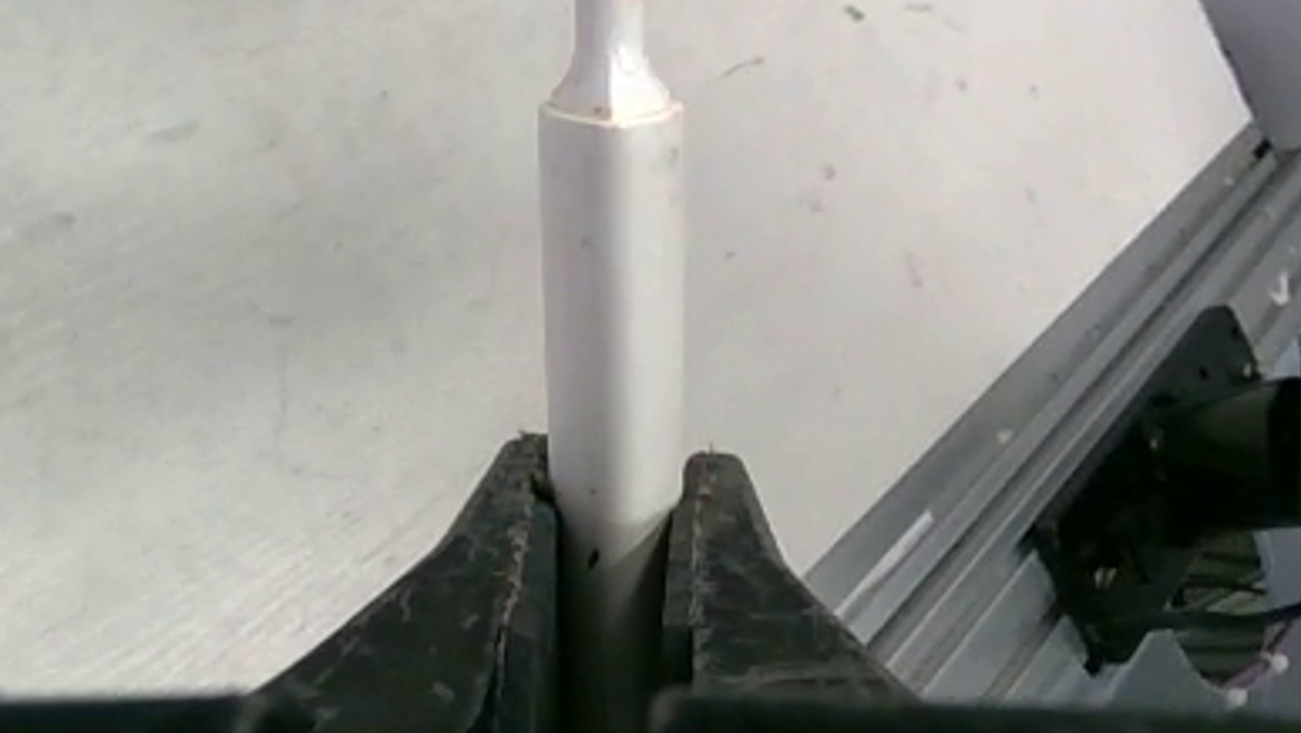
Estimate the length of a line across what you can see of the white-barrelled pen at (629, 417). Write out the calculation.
Actual size ≈ 1.2 cm
Opposite edges: (551, 420), (682, 416)
Size in the image = √((682 - 551)² + (420 - 416)²) = 131 px
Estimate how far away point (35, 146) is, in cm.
30.9
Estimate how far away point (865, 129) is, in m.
0.504
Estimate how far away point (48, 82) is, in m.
0.314
